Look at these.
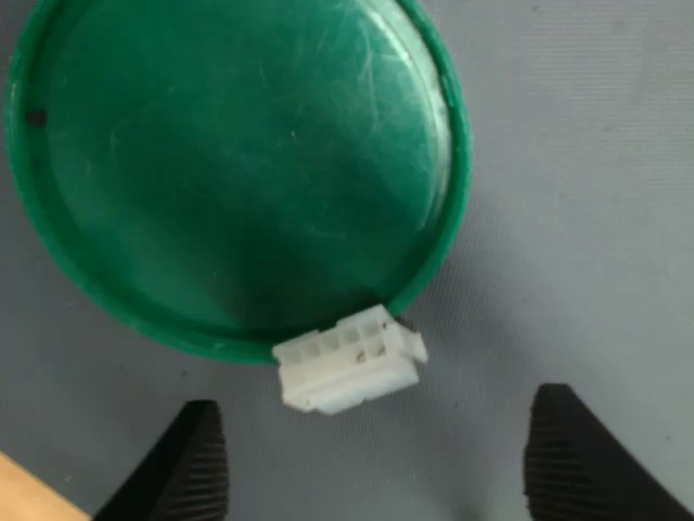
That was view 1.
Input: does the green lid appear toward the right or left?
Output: Left
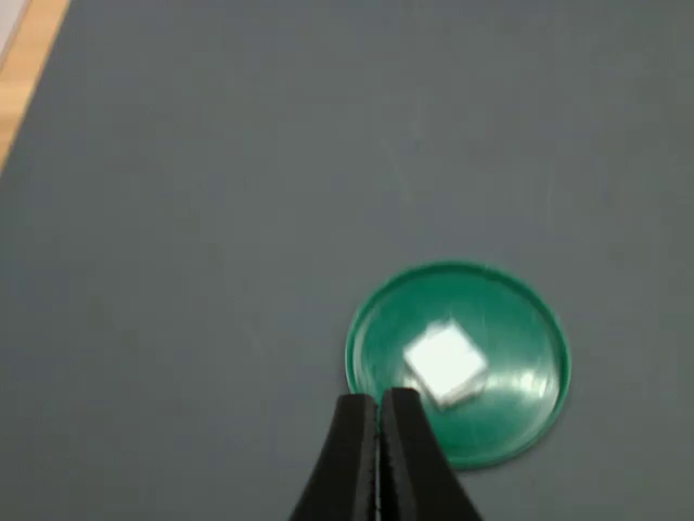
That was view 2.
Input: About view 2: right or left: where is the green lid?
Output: Right
